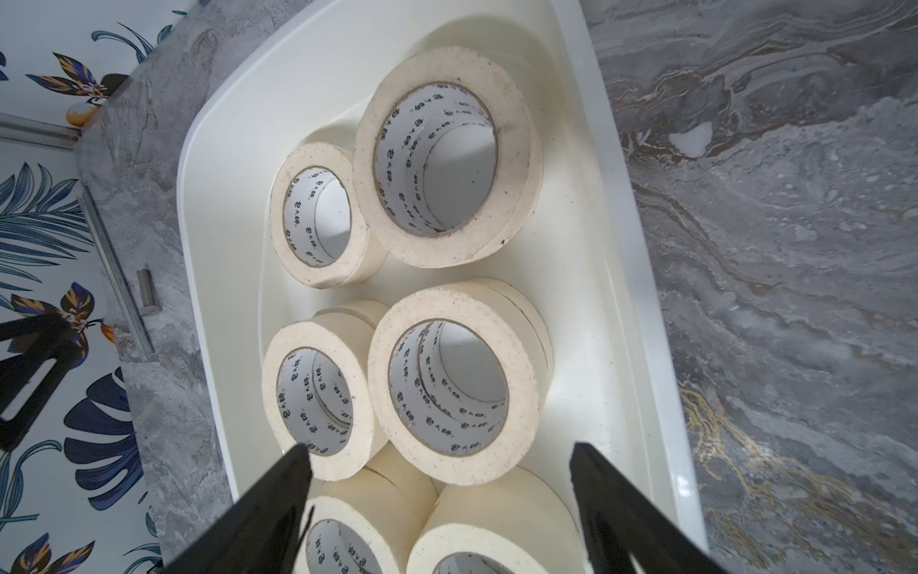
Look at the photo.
Along the gripper's pointing direction, the roll beneath at [460, 367] lies ahead of the fingertips by 15.1 cm.
With the gripper as reference, the roll beneath at [460, 367] sits to the right.
